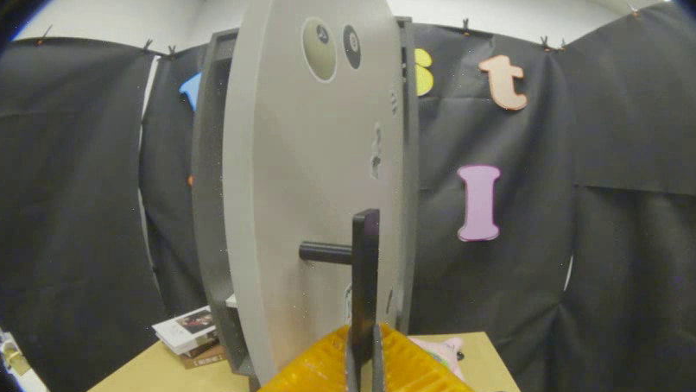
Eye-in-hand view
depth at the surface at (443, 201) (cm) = 83.9
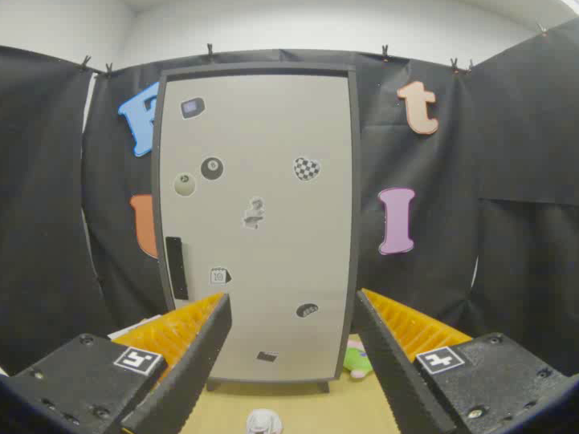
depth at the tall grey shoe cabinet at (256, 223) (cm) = 39.7
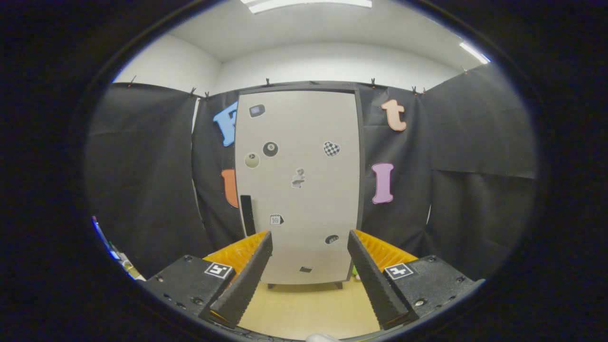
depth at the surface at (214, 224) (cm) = 97.3
